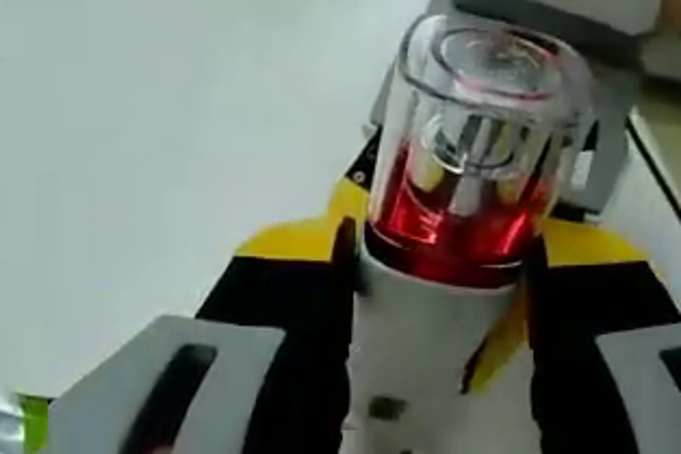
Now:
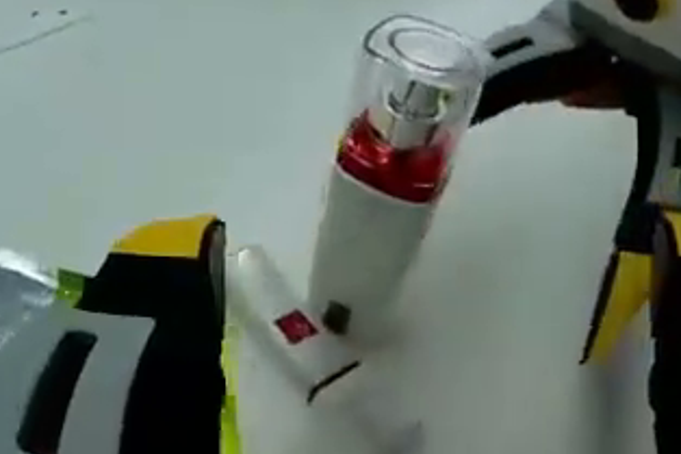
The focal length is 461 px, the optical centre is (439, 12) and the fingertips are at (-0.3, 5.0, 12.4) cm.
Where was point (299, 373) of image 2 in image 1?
out of view
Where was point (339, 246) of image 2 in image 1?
[391, 342]
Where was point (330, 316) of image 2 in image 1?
[377, 409]
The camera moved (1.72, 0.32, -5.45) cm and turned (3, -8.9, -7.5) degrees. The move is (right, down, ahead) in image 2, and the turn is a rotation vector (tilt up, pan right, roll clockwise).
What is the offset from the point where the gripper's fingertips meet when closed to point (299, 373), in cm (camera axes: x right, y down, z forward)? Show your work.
In image 1: out of view, so can't triangulate
Depth by eye: about 14.3 cm
Right of the camera: about -5.9 cm
Down from the camera: about 15.2 cm
From the fingertips = (right, down, depth) - fingertips = (-5.9, 15.2, 14.3) - (-0.3, 5.0, 12.4) = (-5.6, 10.2, 1.9) cm
Between the fingers? no
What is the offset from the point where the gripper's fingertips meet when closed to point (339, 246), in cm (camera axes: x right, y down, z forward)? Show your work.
In image 1: (391, 342)
Lens distortion: too large to triangulate
Depth by eye: about 15.6 cm
Right of the camera: about -3.8 cm
Down from the camera: about 8.9 cm
From the fingertips = (right, down, depth) - fingertips = (-3.8, 8.9, 15.6) - (-0.3, 5.0, 12.4) = (-3.5, 3.9, 3.2) cm
Between the fingers? no
